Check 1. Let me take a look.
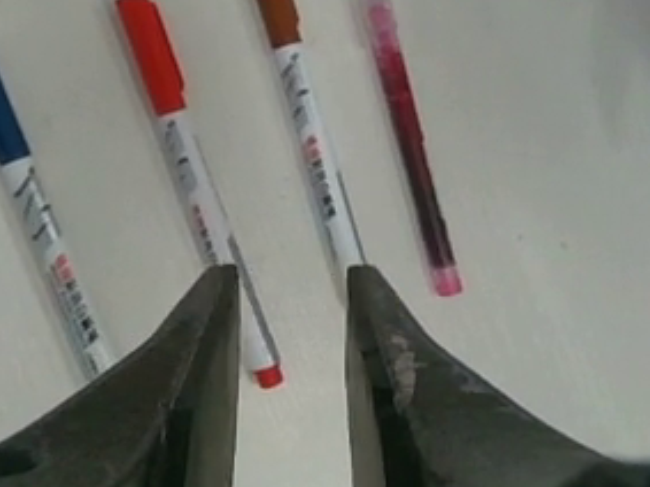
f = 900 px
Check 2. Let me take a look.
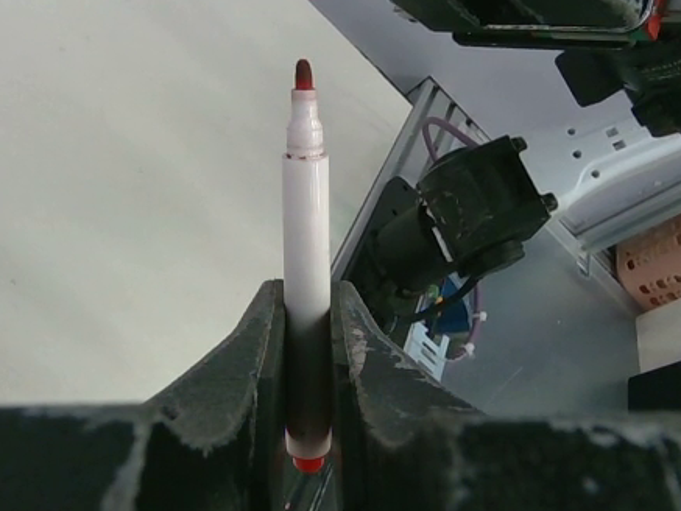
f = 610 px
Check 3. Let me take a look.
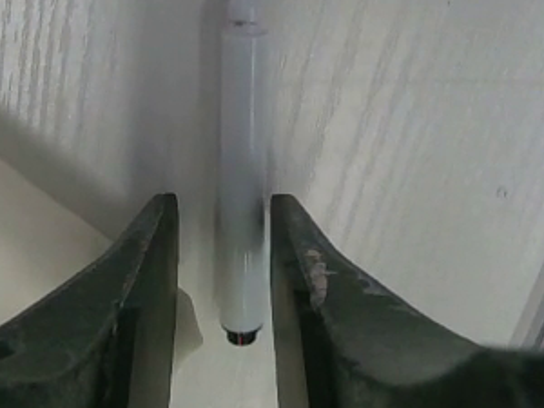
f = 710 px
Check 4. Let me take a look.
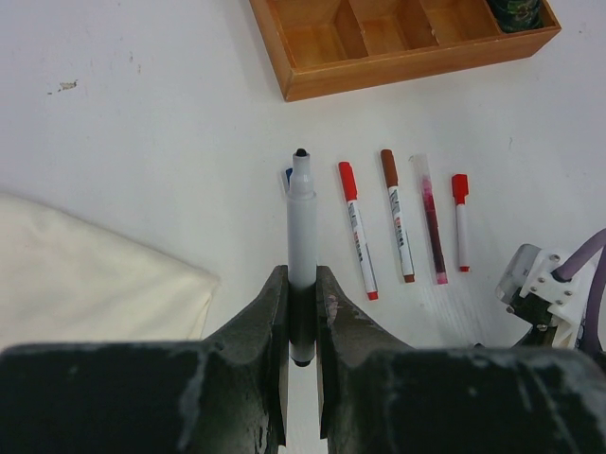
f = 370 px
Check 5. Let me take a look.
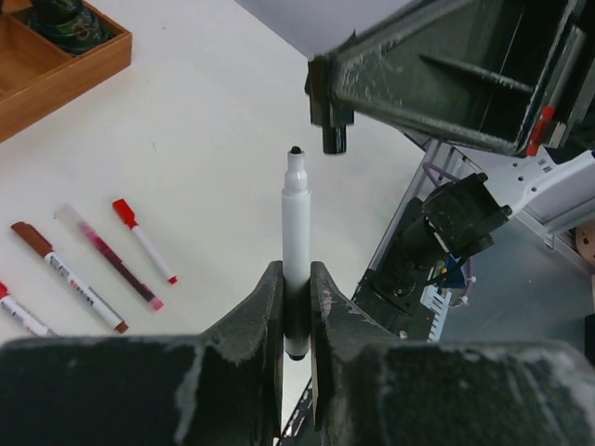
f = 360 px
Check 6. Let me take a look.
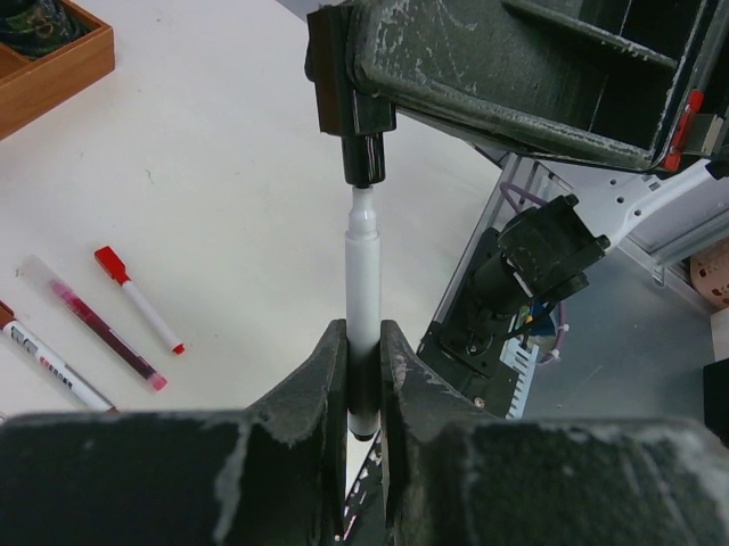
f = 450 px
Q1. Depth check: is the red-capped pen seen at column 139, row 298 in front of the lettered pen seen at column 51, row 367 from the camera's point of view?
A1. no

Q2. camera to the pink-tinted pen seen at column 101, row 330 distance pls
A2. Its depth is about 32.7 centimetres.

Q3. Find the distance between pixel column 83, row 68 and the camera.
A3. 41.2 centimetres from the camera.

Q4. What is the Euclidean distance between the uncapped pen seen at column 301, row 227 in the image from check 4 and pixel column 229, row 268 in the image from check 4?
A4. Estimated: 24.2 centimetres.

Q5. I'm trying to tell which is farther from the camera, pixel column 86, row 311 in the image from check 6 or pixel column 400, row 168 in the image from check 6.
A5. The farther one is pixel column 400, row 168 in the image from check 6.

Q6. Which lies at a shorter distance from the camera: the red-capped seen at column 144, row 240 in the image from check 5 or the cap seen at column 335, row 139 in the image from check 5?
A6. The cap, by the look of it.

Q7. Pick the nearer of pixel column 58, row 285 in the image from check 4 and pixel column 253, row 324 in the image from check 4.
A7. pixel column 253, row 324 in the image from check 4

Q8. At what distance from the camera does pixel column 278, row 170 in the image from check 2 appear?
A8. Close to 49.6 centimetres.

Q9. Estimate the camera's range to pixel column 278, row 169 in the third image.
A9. I'd say 15.1 centimetres.

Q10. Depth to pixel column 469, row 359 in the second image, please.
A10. It's 55.0 centimetres away.

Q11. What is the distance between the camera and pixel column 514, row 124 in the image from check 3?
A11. 15.3 centimetres or so.

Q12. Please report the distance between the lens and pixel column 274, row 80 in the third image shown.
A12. About 14.2 centimetres from the camera.

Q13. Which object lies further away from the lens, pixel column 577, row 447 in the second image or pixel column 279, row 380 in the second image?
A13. Pixel column 279, row 380 in the second image, it's more distant.

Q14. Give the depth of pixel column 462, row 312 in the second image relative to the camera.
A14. Close to 56.7 centimetres.

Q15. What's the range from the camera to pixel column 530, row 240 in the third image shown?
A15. 16.7 centimetres from the camera.

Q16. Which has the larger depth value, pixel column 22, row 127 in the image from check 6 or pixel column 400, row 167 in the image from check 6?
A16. Pixel column 400, row 167 in the image from check 6 is further.

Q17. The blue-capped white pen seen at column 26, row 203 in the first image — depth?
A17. Its depth is about 28.0 centimetres.

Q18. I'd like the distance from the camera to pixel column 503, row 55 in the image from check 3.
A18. It's 14.5 centimetres away.

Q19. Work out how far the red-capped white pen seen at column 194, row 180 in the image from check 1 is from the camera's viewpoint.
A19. Roughly 29.9 centimetres.

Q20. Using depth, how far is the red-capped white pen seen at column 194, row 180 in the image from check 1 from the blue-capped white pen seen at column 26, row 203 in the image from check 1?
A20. I'd say 5.4 centimetres.

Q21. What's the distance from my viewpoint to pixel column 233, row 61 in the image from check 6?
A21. Roughly 53.3 centimetres.

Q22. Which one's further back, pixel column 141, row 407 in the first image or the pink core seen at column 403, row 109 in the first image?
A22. It would be the pink core seen at column 403, row 109 in the first image.

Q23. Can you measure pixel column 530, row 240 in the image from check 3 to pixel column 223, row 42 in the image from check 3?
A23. Somewhere around 8.5 centimetres.

